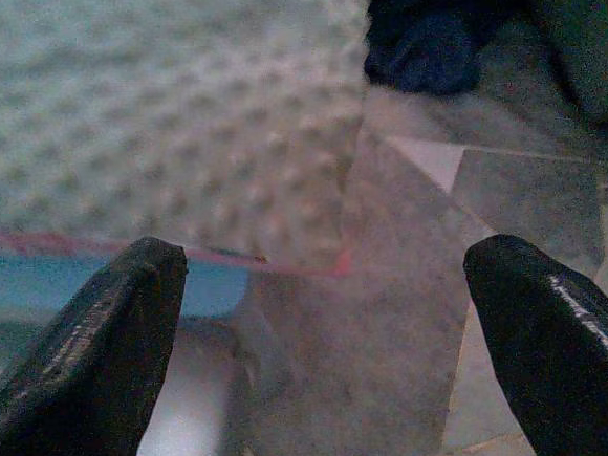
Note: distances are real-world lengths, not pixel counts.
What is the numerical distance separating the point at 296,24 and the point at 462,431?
0.498 meters

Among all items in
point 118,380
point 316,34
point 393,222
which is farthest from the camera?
point 393,222

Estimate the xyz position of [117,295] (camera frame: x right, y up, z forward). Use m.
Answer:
(-0.030, -0.011, 0.068)

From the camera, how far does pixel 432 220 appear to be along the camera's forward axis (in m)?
0.648

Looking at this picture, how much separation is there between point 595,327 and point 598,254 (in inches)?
27.55

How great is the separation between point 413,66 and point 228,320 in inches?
25.95

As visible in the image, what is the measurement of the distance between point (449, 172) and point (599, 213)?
9.46 inches

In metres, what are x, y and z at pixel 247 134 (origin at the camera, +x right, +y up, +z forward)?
(-0.024, 0.039, 0.178)

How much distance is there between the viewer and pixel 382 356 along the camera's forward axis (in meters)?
0.549

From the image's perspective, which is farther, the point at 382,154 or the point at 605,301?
the point at 382,154

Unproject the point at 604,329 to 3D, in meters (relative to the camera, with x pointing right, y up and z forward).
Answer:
(0.043, -0.015, 0.062)

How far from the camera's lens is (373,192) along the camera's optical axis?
2.181 feet

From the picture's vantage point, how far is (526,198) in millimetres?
681

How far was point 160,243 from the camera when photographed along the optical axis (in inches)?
3.60

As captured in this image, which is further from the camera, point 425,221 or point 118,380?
point 425,221

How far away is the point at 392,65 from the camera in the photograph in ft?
2.513

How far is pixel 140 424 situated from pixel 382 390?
499 millimetres

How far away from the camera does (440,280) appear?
1.980ft

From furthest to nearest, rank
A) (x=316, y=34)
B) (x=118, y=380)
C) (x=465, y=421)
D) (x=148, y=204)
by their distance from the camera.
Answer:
(x=465, y=421) > (x=316, y=34) > (x=148, y=204) > (x=118, y=380)

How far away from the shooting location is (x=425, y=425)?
1.688 ft

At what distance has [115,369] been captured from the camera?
0.211 ft

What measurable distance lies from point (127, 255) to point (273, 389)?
45.7cm

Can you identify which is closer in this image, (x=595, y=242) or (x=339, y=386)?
(x=339, y=386)
